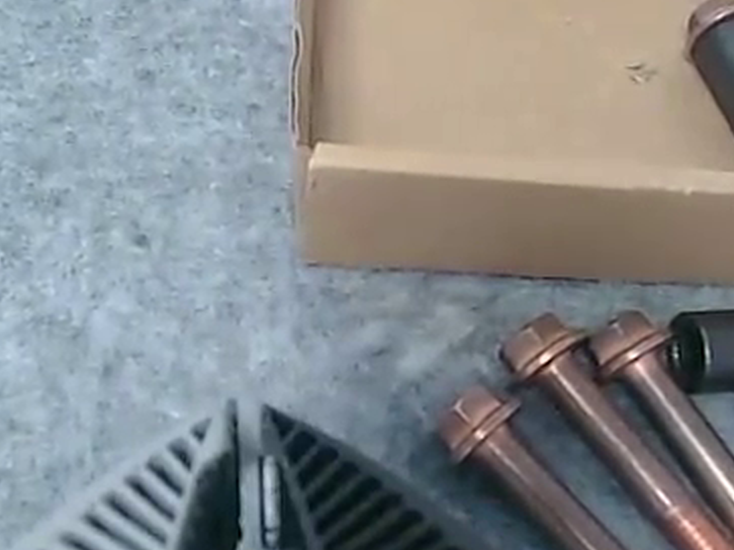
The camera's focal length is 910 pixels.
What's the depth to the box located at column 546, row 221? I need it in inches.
around 7.3 inches
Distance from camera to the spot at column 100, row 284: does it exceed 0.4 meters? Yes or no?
no
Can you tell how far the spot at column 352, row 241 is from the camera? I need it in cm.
around 19.4 centimeters
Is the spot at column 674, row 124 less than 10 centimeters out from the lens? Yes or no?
no
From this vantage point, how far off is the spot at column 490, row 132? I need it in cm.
around 22.9 centimeters
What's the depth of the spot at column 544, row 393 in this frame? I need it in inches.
around 7.5 inches
